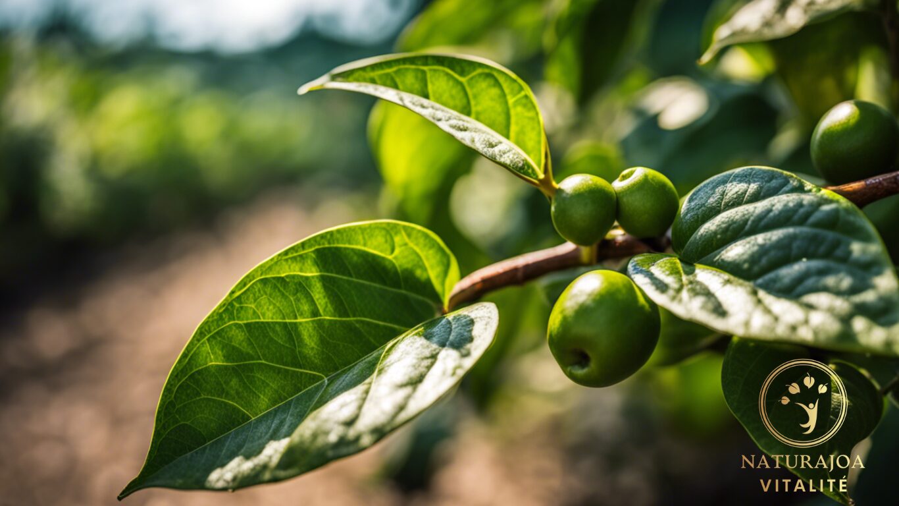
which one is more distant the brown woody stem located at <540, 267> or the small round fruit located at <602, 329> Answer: the brown woody stem
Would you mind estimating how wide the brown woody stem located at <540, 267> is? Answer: 0.4 cm
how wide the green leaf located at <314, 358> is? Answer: 3.3 cm
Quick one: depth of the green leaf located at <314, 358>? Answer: 12.1 cm
